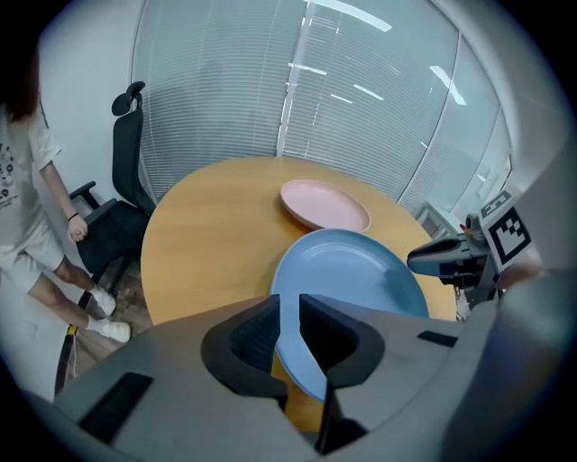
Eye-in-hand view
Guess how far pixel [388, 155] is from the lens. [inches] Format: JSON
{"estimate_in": 32.2}
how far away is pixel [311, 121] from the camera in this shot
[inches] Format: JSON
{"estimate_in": 27.3}
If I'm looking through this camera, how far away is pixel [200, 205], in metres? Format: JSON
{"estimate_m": 0.289}
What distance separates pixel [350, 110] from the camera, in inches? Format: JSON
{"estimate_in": 25.2}
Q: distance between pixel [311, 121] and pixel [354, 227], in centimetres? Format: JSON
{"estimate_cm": 74.3}
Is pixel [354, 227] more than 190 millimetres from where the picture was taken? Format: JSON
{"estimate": true}
